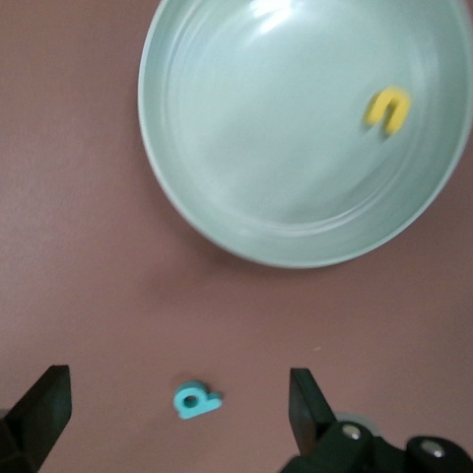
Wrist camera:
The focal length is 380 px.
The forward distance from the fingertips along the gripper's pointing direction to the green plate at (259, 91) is 91 millimeters.
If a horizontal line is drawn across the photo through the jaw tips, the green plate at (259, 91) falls above it.
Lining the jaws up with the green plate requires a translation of 44 millimeters right and 142 millimeters up.
